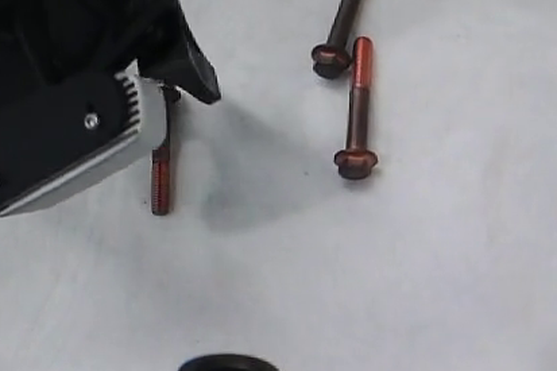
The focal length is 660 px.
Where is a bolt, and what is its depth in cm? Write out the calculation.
Pixel: (354, 161)
Opposite edges: (356, 43), (356, 180)
Apparent size = 180 - 43 = 137 px
Real size ≈ 6.1 cm
Depth = focal length × real size / apparent size = 660 × 6.1 / 137 = 29.4 cm
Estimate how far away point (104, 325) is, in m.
0.314
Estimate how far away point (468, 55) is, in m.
0.277
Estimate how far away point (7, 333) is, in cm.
32.6
